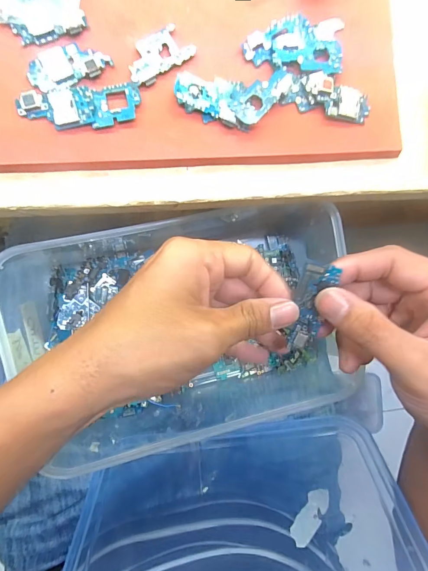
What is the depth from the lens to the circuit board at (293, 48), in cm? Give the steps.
Edge pixels: (242, 46), (342, 57)
Real span across the view ≈ 5.9 cm
Span in the image = √((342 − 242)² + (57 − 46)²) = 101 px
Focal length ≈ 330 px
Distance from the camera = focal length × real span ÷ span in the image = 330 × 5.9 ÷ 101 = 19.3 cm
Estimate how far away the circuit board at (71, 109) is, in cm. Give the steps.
Edge pixels: (17, 111), (140, 103)
Real span across the view ≈ 6.7 cm
Span in the image = √((140 − 17)² + (111 − 103)²) = 123 px
Distance from the camera = focal length × real span ÷ span in the image = 330 × 6.7 ÷ 123 = 18.0 cm
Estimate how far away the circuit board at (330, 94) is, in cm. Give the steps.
Edge pixels: (282, 94), (369, 113)
Real span across the view ≈ 5.3 cm
Span in the image = √((369 − 282)² + (113 − 94)²) = 89 px
Distance from the camera = focal length × real span ÷ span in the image = 330 × 5.3 ÷ 89 = 19.7 cm
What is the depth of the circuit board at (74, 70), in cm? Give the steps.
Edge pixels: (27, 77), (109, 56)
Real span across the view ≈ 4.5 cm
Span in the image = √((109 − 27)² + (77 − 56)²) = 85 px
Distance from the camera = focal length × real span ÷ span in the image = 330 × 4.5 ÷ 85 = 17.5 cm
